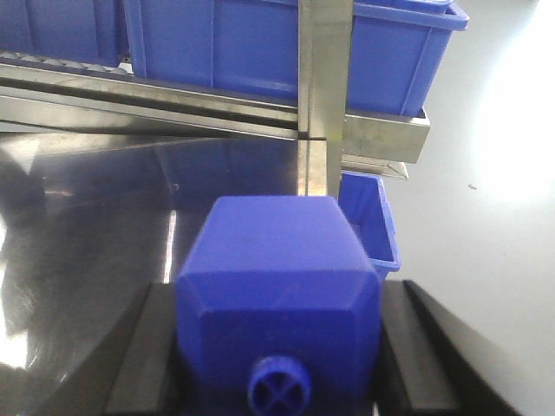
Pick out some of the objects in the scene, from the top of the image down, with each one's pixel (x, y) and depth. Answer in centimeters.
- blue plastic bin: [91, 31], 68.4 cm
- blue plastic bin: [245, 46], 62.9 cm
- metal shelf rack: [331, 138], 64.0 cm
- blue plastic bin: [362, 200], 132.9 cm

